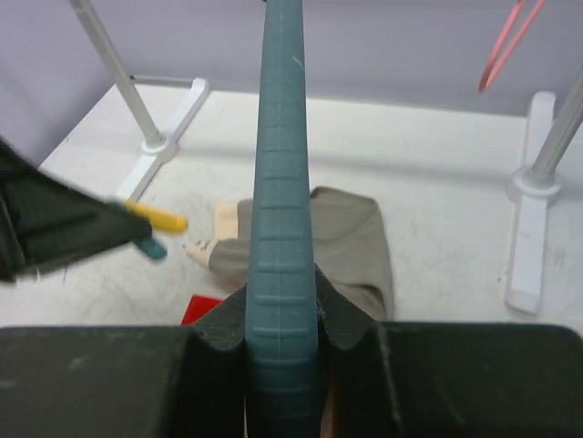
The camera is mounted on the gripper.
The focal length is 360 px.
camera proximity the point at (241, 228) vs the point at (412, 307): the point at (412, 307)
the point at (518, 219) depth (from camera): 443 mm
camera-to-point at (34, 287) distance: 525 mm
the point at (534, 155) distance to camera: 494 mm
